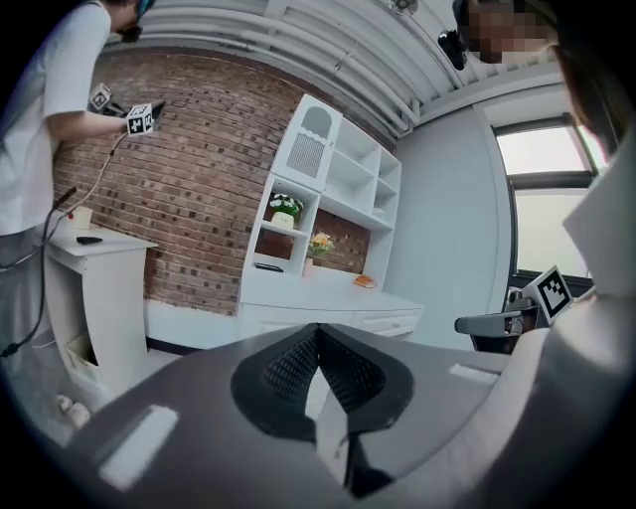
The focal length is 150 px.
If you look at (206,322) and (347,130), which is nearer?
(206,322)

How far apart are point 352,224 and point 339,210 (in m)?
0.345

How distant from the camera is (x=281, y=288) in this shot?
54.1 cm

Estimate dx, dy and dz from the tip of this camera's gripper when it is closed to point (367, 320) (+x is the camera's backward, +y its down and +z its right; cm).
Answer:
(-45.5, 22.6, 19.1)

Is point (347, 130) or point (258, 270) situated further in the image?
point (347, 130)

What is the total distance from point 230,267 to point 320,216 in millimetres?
762

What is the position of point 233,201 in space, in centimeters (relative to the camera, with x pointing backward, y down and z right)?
(-87.7, -33.0, -55.4)

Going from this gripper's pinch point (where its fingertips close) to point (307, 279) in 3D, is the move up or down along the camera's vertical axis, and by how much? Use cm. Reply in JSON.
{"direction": "down", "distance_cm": 10.5}

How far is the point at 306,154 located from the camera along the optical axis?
0.752 metres

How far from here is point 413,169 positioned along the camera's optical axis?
1.396 metres

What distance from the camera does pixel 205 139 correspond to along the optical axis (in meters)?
0.727

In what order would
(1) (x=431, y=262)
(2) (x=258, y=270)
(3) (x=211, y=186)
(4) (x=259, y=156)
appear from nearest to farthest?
(2) (x=258, y=270) < (3) (x=211, y=186) < (4) (x=259, y=156) < (1) (x=431, y=262)

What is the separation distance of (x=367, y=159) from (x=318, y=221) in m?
0.690

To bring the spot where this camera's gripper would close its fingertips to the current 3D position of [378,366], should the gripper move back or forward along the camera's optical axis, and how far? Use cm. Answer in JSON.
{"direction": "back", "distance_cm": 6.4}

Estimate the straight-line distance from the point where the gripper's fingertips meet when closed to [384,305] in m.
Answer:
0.675

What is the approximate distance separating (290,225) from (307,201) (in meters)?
0.224

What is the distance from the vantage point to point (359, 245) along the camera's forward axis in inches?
55.07

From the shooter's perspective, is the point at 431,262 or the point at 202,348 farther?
the point at 431,262

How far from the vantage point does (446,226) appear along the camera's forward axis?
3.446 feet

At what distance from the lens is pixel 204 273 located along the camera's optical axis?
82.6cm

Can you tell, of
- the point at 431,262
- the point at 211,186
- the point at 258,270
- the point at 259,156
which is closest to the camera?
the point at 258,270

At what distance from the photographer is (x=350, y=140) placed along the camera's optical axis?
104.5cm

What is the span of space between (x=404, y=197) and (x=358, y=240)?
2.460 feet

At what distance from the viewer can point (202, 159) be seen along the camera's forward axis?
74.4 centimetres

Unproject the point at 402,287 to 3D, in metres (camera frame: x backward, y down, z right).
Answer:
(-1.294, 0.339, 0.801)

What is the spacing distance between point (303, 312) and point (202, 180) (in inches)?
39.42

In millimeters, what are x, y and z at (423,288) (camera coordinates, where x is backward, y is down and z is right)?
(-1126, 319, 912)
